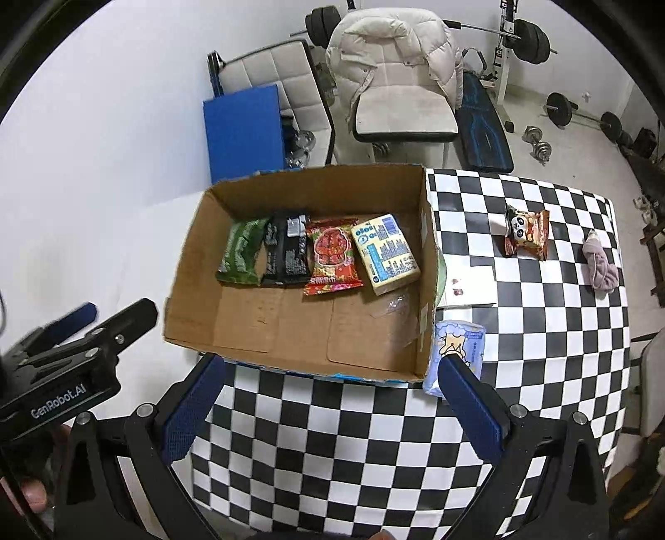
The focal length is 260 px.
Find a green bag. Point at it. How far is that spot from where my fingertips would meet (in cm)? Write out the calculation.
Where the fingertips would meet: pixel (331, 352), depth: about 12.9 cm
Green bag: pixel (245, 237), depth: about 38.6 cm
Ahead = object depth - fingertip depth = 38.6 - 12.9 = 25.7 cm
Right of the fingertips: about -13.4 cm
Down from the fingertips: about -10.7 cm
Distance = sqrt(ahead^2 + right^2 + down^2) = sqrt(25.7^2 + (-13.4)^2 + (-10.7)^2) = 30.9 cm
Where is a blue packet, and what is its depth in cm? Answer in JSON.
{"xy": [460, 338], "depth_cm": 28.6}
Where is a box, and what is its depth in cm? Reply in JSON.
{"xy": [352, 334], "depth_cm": 34.4}
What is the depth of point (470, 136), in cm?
108.7
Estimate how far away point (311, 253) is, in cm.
40.2
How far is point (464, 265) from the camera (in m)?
0.34
